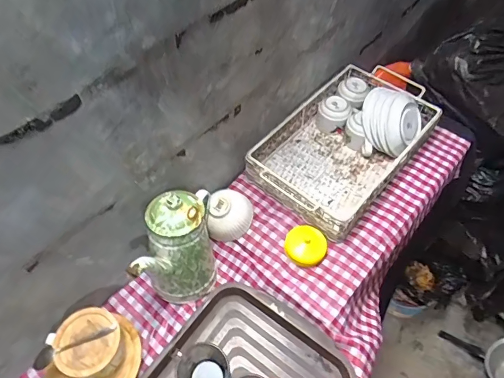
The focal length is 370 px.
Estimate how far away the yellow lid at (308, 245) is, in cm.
73.5
